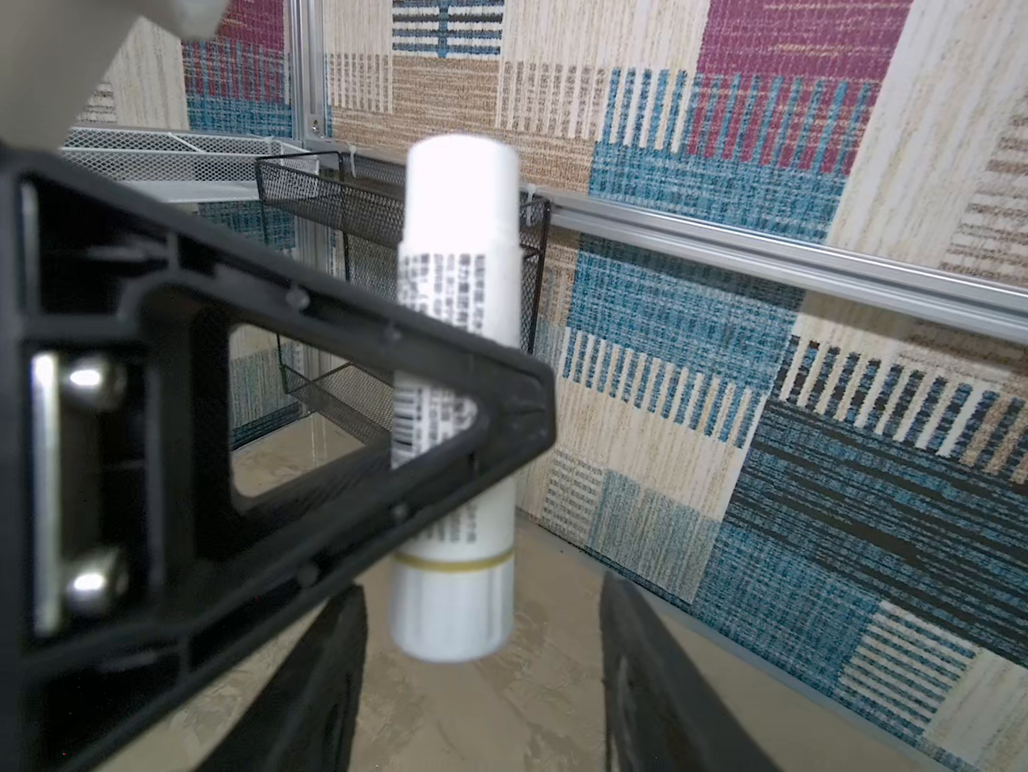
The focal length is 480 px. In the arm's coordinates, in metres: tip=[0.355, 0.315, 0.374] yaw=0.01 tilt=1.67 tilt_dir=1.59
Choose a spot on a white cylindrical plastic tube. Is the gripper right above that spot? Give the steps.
White cylindrical plastic tube: at (452, 610)
Where the gripper would land: (480, 614)
Offset right in the picture: about -0.005 m
Offset up in the picture: about -0.007 m
Picture right, in the arm's axes = (cos(yaw), sin(yaw)) = (cos(0.01), sin(0.01)) = (1.000, 0.010)
Picture up, in the arm's axes = (-sin(yaw), cos(yaw)) = (-0.010, 1.000)
Move = offset right * picture right + offset up * picture up = -0.005 * (1.000, 0.010) + (-0.007) * (-0.010, 1.000) = (-0.005, -0.007) m
Goal = tip + move = (0.355, 0.315) + (-0.005, -0.007) = (0.350, 0.308) m
Length of the move = sqrt((-0.005)^2 + (-0.007)^2) = 0.009 m
Lined up (within 0.02 m)? 0.009 < 0.02, so yes
